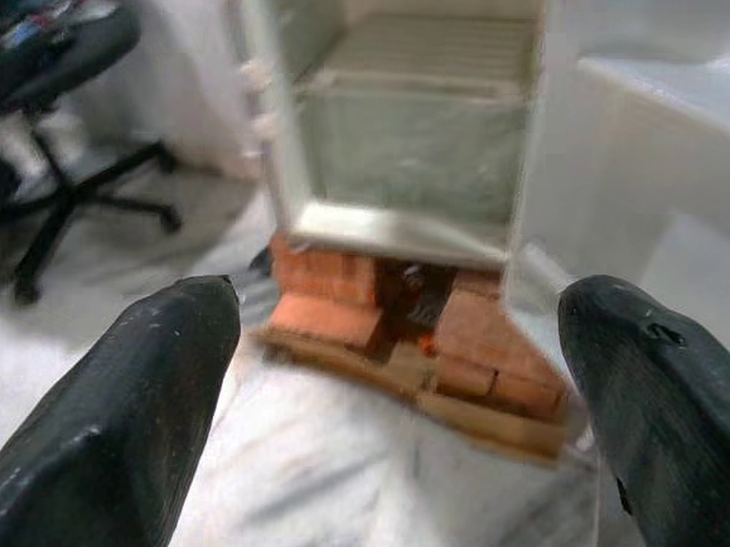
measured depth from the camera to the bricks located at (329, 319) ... 38 inches
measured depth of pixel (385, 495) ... 31 inches
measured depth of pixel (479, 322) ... 31 inches
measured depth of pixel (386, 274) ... 38 inches
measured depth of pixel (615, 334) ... 3 inches
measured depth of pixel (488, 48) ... 31 inches
